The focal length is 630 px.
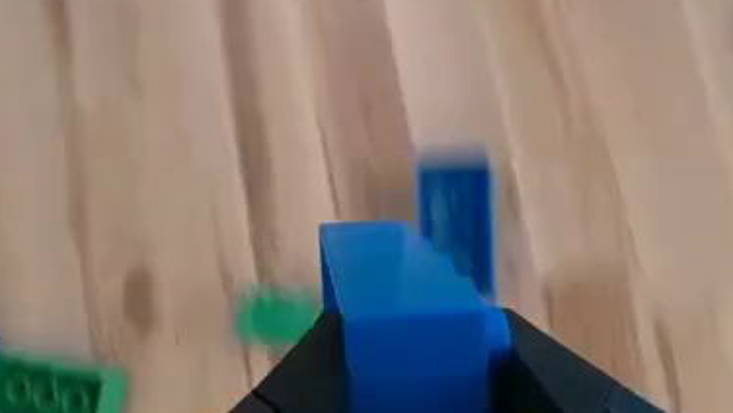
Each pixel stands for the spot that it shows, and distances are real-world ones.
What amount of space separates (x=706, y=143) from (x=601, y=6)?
81 millimetres

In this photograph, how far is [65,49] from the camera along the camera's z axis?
35.7 centimetres

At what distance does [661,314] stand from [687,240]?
35 mm

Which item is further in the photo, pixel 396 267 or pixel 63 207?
pixel 63 207

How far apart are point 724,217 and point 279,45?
228mm

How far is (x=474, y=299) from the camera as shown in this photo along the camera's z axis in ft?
0.303

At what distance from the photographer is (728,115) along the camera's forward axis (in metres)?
0.286

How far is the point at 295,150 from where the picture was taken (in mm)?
322

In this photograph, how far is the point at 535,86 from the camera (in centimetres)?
30.5

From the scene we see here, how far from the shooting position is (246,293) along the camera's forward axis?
1.029 feet

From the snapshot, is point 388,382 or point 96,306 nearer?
point 388,382

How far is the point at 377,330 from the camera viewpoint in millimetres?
86

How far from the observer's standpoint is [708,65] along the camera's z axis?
0.292m

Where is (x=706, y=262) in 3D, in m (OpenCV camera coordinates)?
(0.149, 0.025, 0.278)

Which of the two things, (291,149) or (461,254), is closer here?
(461,254)

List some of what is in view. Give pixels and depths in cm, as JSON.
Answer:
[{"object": "blue block", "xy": [404, 367], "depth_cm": 8.7}, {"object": "table", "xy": [151, 131], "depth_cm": 33.8}]

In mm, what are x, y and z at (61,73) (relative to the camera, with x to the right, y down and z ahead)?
(-172, -75, 355)

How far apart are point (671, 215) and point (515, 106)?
8.6 centimetres
